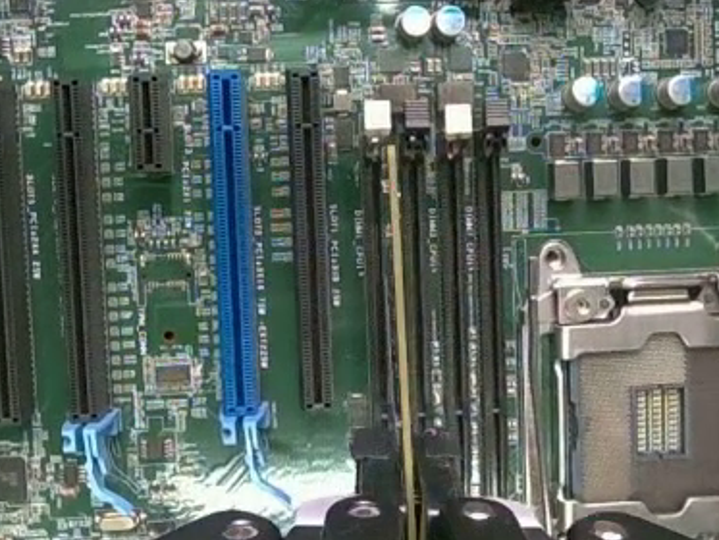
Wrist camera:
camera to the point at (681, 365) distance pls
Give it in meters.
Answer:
0.216 meters
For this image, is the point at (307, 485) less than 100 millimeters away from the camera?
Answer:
no
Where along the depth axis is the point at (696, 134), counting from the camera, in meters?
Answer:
0.211 meters
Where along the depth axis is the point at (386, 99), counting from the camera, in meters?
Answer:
0.204 meters
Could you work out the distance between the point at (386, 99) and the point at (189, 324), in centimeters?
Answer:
8.2 centimeters
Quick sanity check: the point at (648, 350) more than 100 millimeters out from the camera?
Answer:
yes
